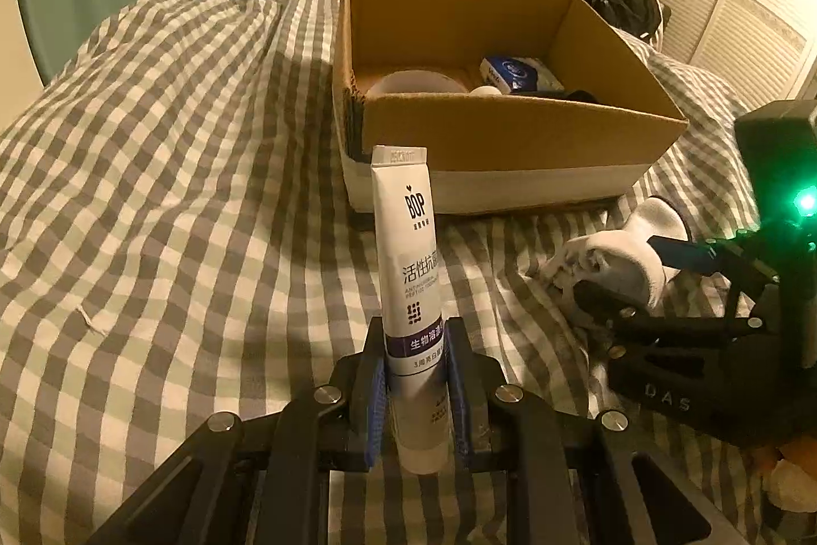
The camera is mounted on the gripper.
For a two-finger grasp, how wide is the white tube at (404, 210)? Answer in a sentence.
The width of the white tube at (404, 210) is 17 millimetres.
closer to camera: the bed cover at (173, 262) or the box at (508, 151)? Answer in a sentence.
Between the box at (508, 151) and the bed cover at (173, 262), the nearer to the camera turns out to be the bed cover.
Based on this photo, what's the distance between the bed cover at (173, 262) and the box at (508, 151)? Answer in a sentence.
The bed cover at (173, 262) and the box at (508, 151) are 164 millimetres apart.
